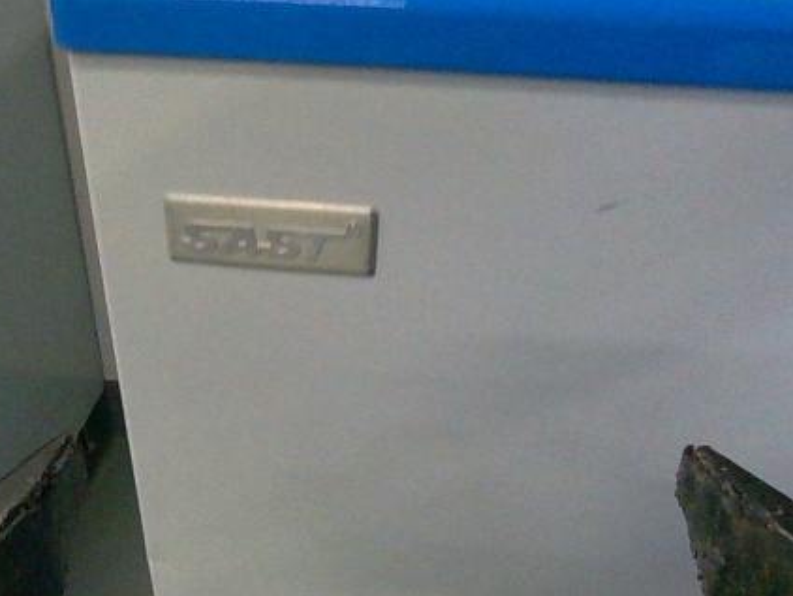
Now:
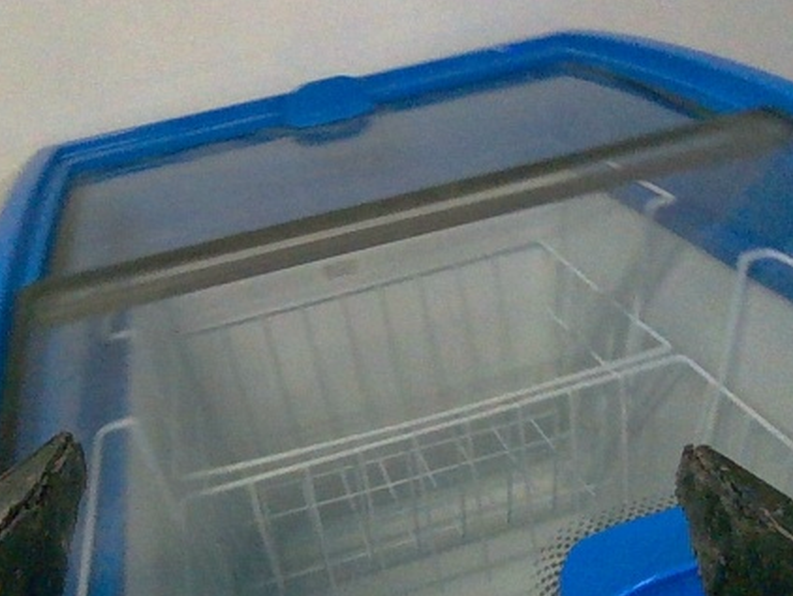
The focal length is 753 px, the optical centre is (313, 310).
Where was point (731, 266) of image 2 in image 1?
out of view
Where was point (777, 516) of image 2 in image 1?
on the gripper
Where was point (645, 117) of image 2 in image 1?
out of view
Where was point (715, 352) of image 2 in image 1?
out of view
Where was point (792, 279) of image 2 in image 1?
out of view
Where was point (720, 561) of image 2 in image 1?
on the gripper
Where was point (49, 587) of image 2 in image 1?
on the gripper
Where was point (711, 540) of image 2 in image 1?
on the gripper
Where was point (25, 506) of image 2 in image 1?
on the gripper
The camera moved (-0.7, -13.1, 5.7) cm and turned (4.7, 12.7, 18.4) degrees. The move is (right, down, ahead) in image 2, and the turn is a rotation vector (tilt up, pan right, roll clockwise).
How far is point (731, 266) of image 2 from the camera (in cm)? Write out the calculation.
Same point in image 1: out of view, so can't triangulate
Estimated depth ≈ 51.9 cm
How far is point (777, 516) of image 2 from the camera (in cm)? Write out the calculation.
Same point in image 1: it moves with the camera, so can't triangulate
Estimated depth ≈ 8.3 cm
